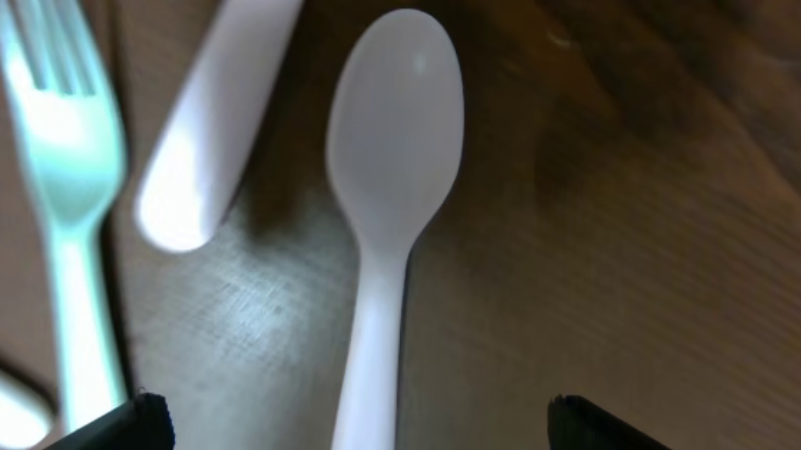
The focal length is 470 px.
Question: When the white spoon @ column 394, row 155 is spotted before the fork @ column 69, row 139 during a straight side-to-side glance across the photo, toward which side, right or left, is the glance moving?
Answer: Left.

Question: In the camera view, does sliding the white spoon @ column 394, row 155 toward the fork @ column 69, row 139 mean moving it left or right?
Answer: Left.

